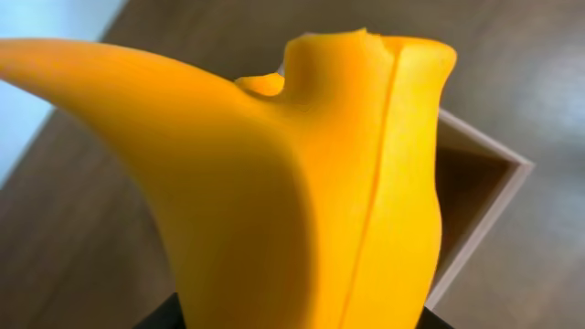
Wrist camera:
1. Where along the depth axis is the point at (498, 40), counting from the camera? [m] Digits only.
0.307
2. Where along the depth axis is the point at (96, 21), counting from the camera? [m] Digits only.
0.371
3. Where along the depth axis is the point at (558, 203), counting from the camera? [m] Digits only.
0.282
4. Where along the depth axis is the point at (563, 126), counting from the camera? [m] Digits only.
0.288
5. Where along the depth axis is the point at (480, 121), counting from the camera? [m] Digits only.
0.302
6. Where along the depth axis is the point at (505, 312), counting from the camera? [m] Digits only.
0.281
